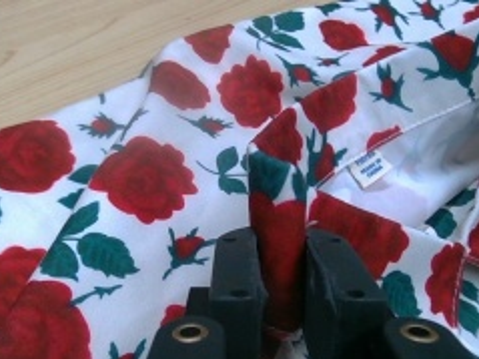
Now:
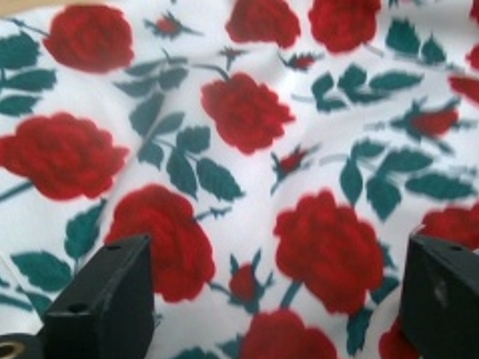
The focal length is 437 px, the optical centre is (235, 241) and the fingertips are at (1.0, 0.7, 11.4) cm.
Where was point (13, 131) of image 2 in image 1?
out of view
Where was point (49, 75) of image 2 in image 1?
out of view
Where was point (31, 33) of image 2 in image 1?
out of view
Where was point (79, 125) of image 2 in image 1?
[31, 255]
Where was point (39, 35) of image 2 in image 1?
out of view
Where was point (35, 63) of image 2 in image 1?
out of view
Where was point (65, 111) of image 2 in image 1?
[15, 244]
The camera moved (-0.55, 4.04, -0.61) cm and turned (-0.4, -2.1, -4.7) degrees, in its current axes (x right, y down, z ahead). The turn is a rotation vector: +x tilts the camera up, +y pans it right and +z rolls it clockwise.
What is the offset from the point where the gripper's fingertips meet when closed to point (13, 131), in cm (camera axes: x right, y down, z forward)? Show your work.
In image 1: out of view, so can't triangulate
Depth ≈ 14.3 cm
Right of the camera = (x - centre x) × depth / focal length = (13 - 235) × 14.3 / 437 = -7.3 cm
Down from the camera = (y - centre y) × depth / focal length = (131 - 241) × 14.3 / 437 = -3.6 cm
Offset = (right, down, depth) - fingertips = (-7.3, -3.6, 14.3) - (1.0, 0.7, 11.4) = (-8.3, -4.3, 2.9) cm
Between the fingers? no
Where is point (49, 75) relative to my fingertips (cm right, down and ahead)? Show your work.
In image 1: out of view, so can't triangulate
Depth ≈ 15.7 cm
Right of the camera = (x - centre x) × depth / focal length = (49 - 235) × 15.7 / 437 = -6.7 cm
Down from the camera = (y - centre y) × depth / focal length = (75 - 241) × 15.7 / 437 = -6.0 cm
Offset = (right, down, depth) - fingertips = (-6.7, -6.0, 15.7) - (1.0, 0.7, 11.4) = (-7.7, -6.7, 4.3) cm
Between the fingers? no
